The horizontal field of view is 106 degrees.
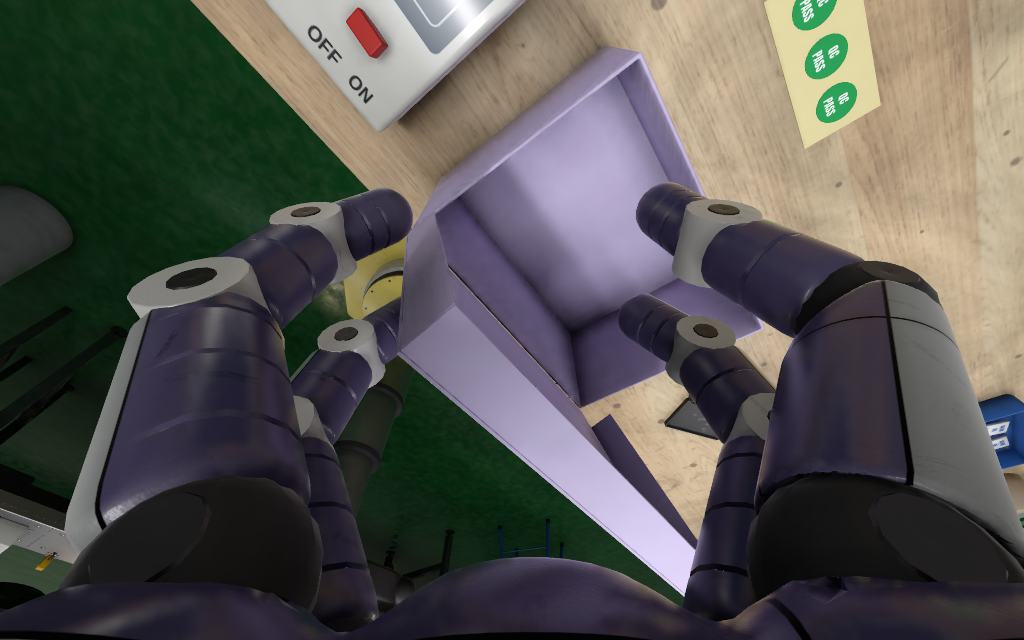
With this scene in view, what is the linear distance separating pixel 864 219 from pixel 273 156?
149.4cm

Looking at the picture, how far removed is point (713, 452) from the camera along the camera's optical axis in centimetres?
73.3

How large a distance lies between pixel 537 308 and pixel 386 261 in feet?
3.518

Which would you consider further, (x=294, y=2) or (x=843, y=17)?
(x=843, y=17)

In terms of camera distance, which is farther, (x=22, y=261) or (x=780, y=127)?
(x=22, y=261)

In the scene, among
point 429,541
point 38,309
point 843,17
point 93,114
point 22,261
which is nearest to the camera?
point 843,17

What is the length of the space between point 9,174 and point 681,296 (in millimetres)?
2142

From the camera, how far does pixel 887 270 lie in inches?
3.96

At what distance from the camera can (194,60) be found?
43.84 inches

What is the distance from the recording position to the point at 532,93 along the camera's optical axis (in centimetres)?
39.2

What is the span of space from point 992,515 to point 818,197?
517 mm

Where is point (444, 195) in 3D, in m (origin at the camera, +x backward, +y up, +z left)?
(-0.343, 0.110, 0.059)

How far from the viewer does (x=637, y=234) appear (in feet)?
1.558

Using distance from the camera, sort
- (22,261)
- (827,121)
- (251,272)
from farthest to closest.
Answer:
(22,261), (827,121), (251,272)

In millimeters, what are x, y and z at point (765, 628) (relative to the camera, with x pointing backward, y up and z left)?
(-44, -35, -28)

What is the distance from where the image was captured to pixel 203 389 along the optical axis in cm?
7.0

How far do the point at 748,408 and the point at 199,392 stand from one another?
0.159m

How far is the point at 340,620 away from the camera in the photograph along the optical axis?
0.307ft

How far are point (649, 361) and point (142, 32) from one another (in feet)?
5.182

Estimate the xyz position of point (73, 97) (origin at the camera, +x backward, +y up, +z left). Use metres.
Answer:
(-1.179, 0.672, 1.324)

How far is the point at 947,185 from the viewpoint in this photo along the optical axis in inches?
17.07

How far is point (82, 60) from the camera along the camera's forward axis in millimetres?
1121
